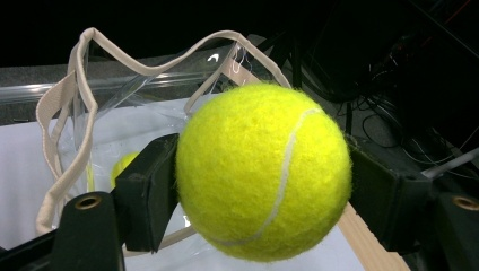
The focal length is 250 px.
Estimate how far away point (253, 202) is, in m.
0.070
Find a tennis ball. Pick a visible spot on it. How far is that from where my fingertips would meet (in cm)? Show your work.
Where the fingertips would meet: pixel (258, 149), depth ≈ 11.2 cm
Tennis ball: pixel (263, 159), depth ≈ 6.9 cm
Forward = object depth − fingertip depth = 6.9 − 11.2 = -4.3 cm
Right of the fingertips ≈ -0.2 cm
Down from the fingertips ≈ 0.0 cm
Distance = √(forward² + right² + down²) = √((-4.3)² + (-0.2)² + 0.0²) = 4.3 cm
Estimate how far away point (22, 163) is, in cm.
32.5
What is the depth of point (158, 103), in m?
0.436
